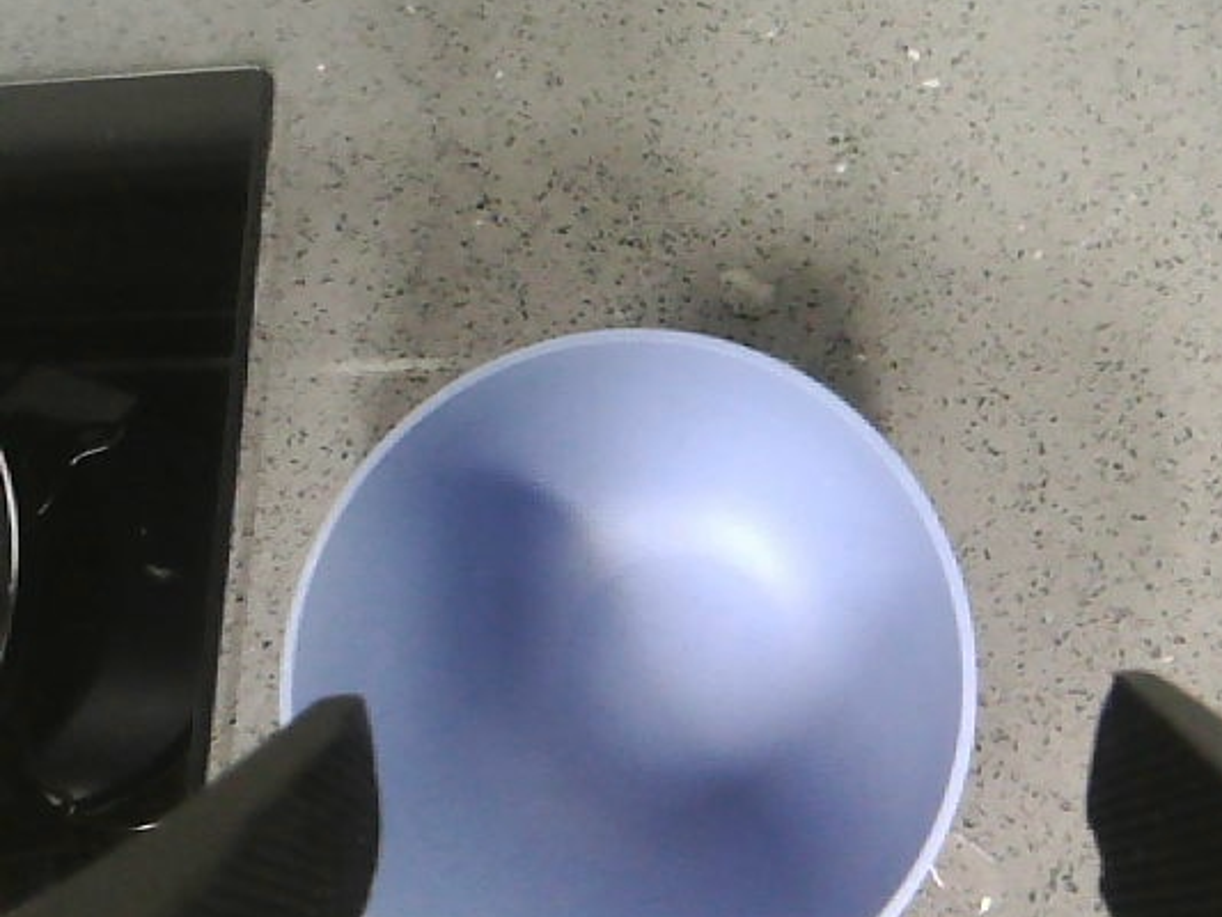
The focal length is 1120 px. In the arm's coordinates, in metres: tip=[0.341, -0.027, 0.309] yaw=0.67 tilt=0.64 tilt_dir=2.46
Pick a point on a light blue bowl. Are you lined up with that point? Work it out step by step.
Light blue bowl: pixel (622, 670)
Spot straight below the gripper: (851, 762)
Error right in the image ≈ -0.061 m
Error up in the image ≈ 0.026 m
Image right, in the arm's axes = (cos(yaw), sin(yaw)) = (cos(0.67), sin(0.67)) = (0.784, 0.621)
Image up, in the arm's axes = (-sin(yaw), cos(yaw)) = (-0.621, 0.784)
Move = error right × image right + error up × image up = -0.061 × (0.784, 0.621) + 0.026 × (-0.621, 0.784) = (-0.064, -0.017) m
New position = tip + move = (0.341, -0.027) + (-0.064, -0.017) = (0.277, -0.044) m
Length of the move = √((-0.064)² + (-0.017)²) = 0.066 m
Lined up (within 0.02 m)? 0.066 ≥ 0.02, so no
